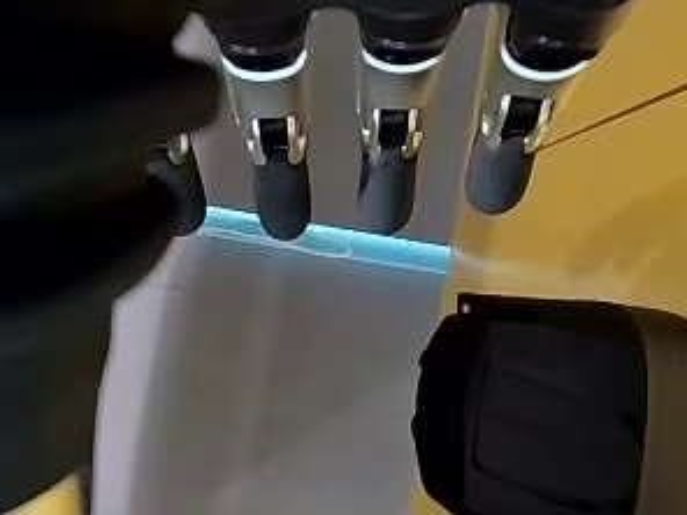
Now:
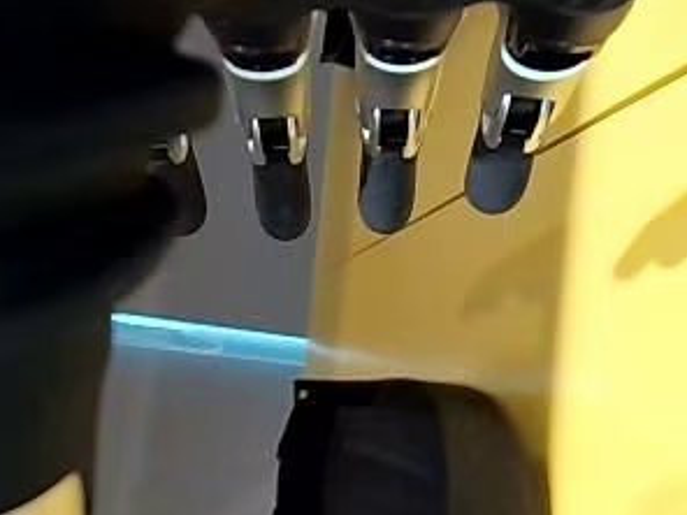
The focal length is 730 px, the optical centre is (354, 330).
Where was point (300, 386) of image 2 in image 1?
[464, 300]
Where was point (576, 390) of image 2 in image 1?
out of view
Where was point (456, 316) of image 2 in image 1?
[638, 234]
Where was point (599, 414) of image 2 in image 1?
out of view
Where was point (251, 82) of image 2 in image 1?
on the gripper
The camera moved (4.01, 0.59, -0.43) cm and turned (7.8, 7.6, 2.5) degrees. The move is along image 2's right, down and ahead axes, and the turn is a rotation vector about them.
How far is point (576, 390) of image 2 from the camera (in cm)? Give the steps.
Same point in image 1: out of view, so can't triangulate
Estimated depth: about 31.6 cm
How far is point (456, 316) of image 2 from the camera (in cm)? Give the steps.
Same point in image 1: (638, 234)
Lens distortion: small
With the camera's turn undone = (638, 234) rotated by (-7.8, -7.6, -2.5) degrees = (527, 326)
Disparity in x = 527 - 456 = 71 px
Pixels from centre = 527 - 354 = 173 px
Depth = (focal length * move right - pixels from centre * move ahead) / disparity = (730 * 4.01 - 173 * (-0.43)) / 71 = (2927.3 - (-74.39)) / 71 = 3001.69 / 71 = 42.3 cm
